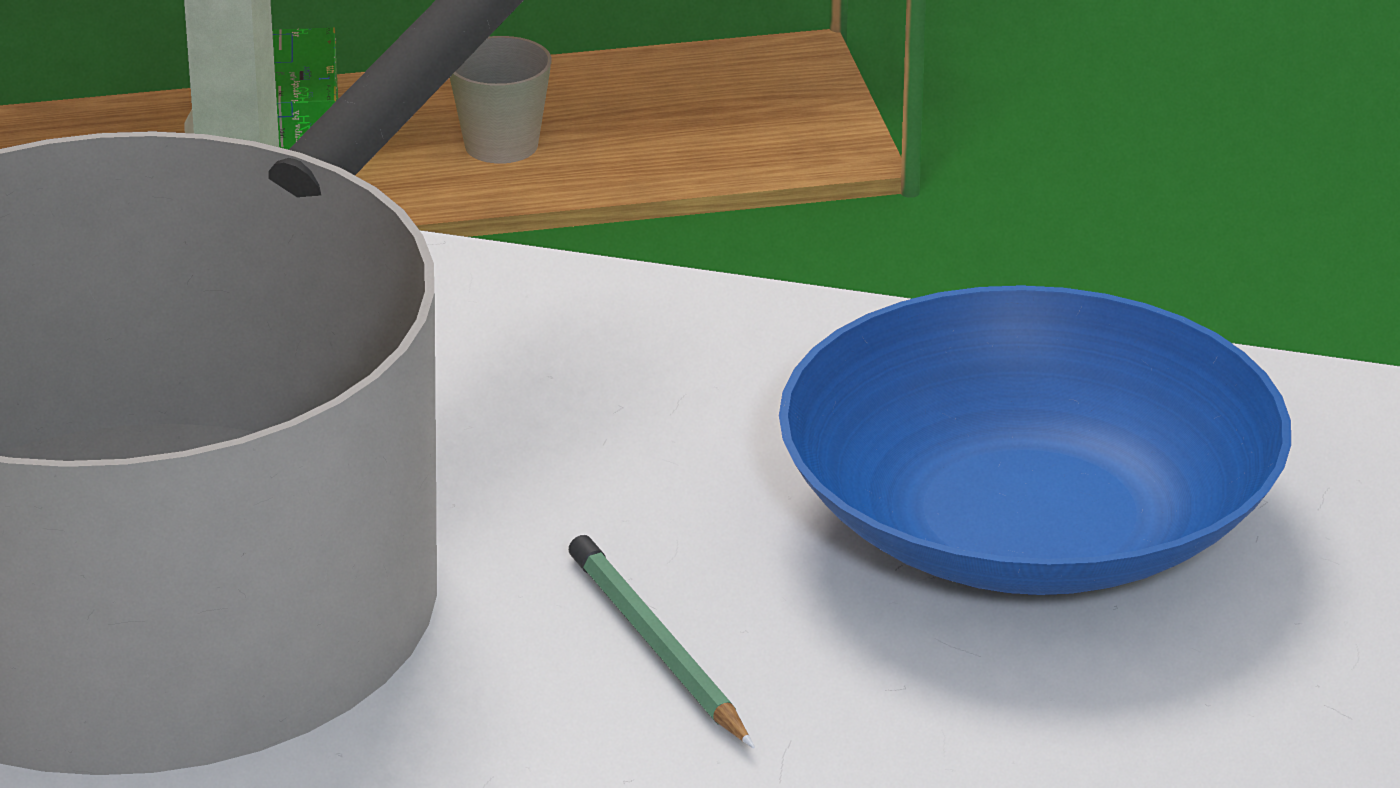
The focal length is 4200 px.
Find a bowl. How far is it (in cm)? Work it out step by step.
Location: (1034, 436)
Edge pixels: (783, 440), (1291, 440)
Apparent span = 1291 - 783 = 508 px
True span ≈ 16.5 cm
Distance from the camera = focal length × true span / apparent span = 4200 × 16.5 / 508 = 136.4 cm
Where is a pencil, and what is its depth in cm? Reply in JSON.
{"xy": [657, 636], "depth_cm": 133.0}
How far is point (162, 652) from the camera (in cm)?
125.9
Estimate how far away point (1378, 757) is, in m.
1.29
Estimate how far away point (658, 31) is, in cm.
365.1
